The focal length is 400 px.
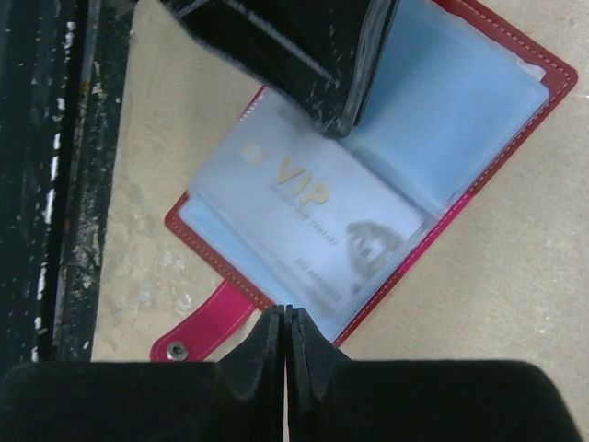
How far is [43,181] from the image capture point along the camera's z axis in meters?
0.221

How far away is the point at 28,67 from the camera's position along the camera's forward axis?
21.6 cm

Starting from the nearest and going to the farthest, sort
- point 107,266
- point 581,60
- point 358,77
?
1. point 358,77
2. point 581,60
3. point 107,266

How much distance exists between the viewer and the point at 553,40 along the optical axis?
0.516 ft

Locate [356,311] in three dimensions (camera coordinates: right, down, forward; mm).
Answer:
(27, 40, 175)

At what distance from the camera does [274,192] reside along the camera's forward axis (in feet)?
0.590

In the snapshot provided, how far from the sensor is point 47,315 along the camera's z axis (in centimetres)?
23.3

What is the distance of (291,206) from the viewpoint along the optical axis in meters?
0.178

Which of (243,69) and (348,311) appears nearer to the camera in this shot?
(243,69)

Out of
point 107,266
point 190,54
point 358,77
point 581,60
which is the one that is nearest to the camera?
point 358,77

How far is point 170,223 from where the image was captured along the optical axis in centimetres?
20.4

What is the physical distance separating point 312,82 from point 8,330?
0.232m

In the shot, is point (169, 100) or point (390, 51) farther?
point (169, 100)

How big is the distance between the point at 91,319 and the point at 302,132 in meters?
0.162

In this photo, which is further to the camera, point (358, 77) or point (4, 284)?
point (4, 284)

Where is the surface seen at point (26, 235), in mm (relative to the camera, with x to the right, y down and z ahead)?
(-154, 8, 226)

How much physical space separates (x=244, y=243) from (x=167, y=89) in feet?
0.289

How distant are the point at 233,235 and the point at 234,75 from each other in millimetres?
77

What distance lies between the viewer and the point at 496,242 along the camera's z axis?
0.168 metres

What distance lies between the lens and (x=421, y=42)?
0.160 metres

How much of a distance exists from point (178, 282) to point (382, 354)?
0.356ft

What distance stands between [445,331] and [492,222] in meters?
0.051

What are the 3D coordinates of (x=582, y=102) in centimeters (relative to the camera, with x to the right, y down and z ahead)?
(11.3, -4.6, 15.6)
